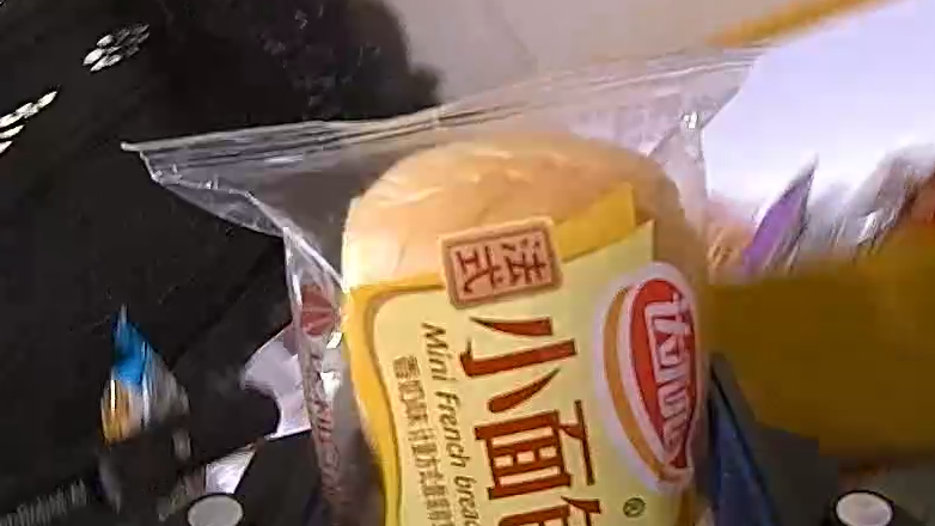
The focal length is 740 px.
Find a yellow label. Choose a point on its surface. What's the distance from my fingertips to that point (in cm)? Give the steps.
Where the fingertips would meet: at (549, 391), depth ~ 12.9 cm
Yellow label: at (527, 378), depth ~ 8.5 cm
Ahead = object depth - fingertip depth = 8.5 - 12.9 = -4.4 cm
Right of the fingertips ~ -0.3 cm
Down from the fingertips ~ -1.4 cm
Total distance = sqrt(ahead**2 + right**2 + down**2) = sqrt((-4.4)**2 + (-0.3)**2 + (-1.4)**2) = 4.6 cm
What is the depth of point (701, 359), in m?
0.094
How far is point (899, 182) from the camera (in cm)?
38.4
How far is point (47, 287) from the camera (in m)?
0.446
